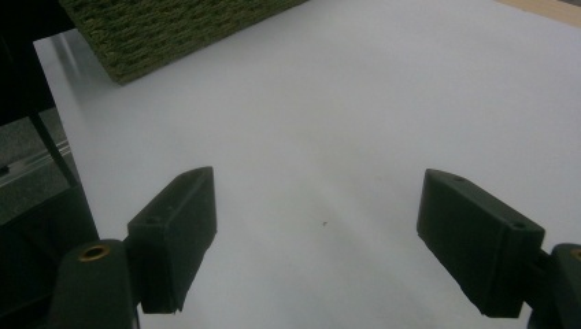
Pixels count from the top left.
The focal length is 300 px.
Nearer to camera: the surface at x=565, y=125, or the surface at x=484, y=251? Answer: the surface at x=484, y=251
Determine whether the surface at x=252, y=217 is located at a distance greater than 13 centimetres from the camera. Answer: yes
How far off is the surface at x=17, y=156 from whoever took this picture? Spell it out. Answer: one hundred twenty centimetres
If I'm looking through this camera, how far away is the surface at x=351, y=66? Spell it out. Answer: thirty-one centimetres
camera to the surface at x=265, y=19 distance pls
Spell it out. Answer: thirty-nine centimetres
How far from the surface at x=389, y=315 is the surface at x=265, y=19? Spell it out. Answer: thirty-seven centimetres
i need the depth for the surface at x=389, y=315
Spell it out. Answer: seventeen centimetres
